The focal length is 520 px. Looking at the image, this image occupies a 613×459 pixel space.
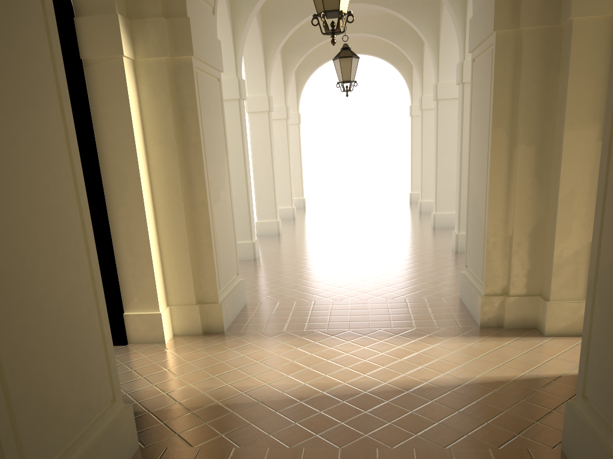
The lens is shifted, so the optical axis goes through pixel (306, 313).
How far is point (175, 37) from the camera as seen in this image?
6338 mm

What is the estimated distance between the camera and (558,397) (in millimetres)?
5000

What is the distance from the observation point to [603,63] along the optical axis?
223 inches

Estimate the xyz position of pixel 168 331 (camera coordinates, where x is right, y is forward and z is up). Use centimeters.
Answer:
(-190, 722, -26)

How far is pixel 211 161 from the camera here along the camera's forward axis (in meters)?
7.12

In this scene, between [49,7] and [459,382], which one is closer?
[49,7]

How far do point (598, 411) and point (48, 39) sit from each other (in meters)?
4.52

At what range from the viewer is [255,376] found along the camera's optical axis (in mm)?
5864

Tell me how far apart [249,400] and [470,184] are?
15.4 ft

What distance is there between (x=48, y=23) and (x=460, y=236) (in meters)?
9.81

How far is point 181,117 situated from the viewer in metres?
6.64

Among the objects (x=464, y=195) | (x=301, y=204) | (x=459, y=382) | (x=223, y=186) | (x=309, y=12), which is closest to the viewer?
(x=459, y=382)

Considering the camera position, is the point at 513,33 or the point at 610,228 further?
the point at 513,33

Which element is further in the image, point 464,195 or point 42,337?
point 464,195

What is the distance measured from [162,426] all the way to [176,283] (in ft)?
9.12

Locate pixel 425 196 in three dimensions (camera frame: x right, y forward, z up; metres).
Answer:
(4.31, 19.03, 4.22)

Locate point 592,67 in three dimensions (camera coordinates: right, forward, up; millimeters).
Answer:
(3103, 5678, 2660)

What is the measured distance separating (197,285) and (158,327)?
0.78 metres

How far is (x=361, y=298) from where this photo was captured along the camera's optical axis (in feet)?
28.5

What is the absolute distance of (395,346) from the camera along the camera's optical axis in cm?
652

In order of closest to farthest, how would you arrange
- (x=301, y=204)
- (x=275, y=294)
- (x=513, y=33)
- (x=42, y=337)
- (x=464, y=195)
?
(x=42, y=337) < (x=513, y=33) < (x=275, y=294) < (x=464, y=195) < (x=301, y=204)

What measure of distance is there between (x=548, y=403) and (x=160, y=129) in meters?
5.46

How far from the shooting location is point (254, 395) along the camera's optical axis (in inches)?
213
